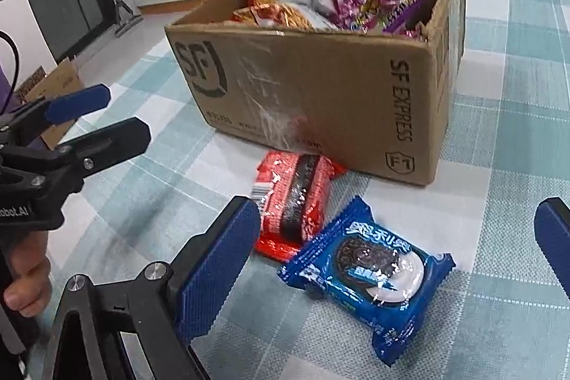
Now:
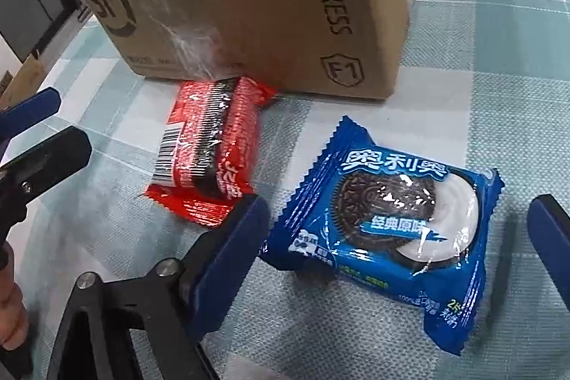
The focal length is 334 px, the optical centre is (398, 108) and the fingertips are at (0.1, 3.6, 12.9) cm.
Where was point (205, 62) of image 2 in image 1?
[286, 136]
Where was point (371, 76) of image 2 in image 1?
[419, 169]
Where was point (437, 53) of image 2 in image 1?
[466, 152]
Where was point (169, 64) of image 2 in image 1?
[249, 128]
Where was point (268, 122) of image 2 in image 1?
[334, 190]
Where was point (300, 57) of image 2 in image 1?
[369, 149]
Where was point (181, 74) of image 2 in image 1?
[260, 139]
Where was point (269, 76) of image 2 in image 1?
[340, 157]
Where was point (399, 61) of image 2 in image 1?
[438, 156]
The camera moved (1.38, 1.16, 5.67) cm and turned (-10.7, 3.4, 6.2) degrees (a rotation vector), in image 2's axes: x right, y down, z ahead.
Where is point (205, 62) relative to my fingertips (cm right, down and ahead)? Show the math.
In image 1: (286, 136)
Lens distortion: too large to triangulate
Depth ~ 15.2 cm
Right of the camera ~ -10.1 cm
Down from the camera ~ -2.4 cm
From the fingertips = (right, down, depth) - fingertips = (-10.1, -2.4, 15.2) - (0.1, 3.6, 12.9) = (-10.2, -6.0, 2.3) cm
Between the fingers? no
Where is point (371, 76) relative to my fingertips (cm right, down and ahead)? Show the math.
In image 1: (419, 169)
Lens distortion: small
Without the rotation = (419, 169) rotated by (10.7, -3.4, -6.2) degrees = (402, 104)
Disparity in x = 402 - 371 = 31 px
Pixels from centre = 402 - 398 = 4 px
Depth = (focal length * move right - pixels from centre * move ahead) / disparity = (334 * 1.38 - 4 * 5.67) / 31 = (460.92 - 22.68) / 31 = 438.24 / 31 = 14.1 cm
Right of the camera = (x - centre x) * depth / focal length = (371 - 398) * 14.1 / 334 = -1.1 cm
Down from the camera = (y - centre y) * depth / focal length = (76 - 108) * 14.1 / 334 = -1.4 cm
From the fingertips = (right, down, depth) - fingertips = (-1.1, -1.4, 14.1) - (0.1, 3.6, 12.9) = (-1.2, -5.0, 1.2) cm
Between the fingers? no
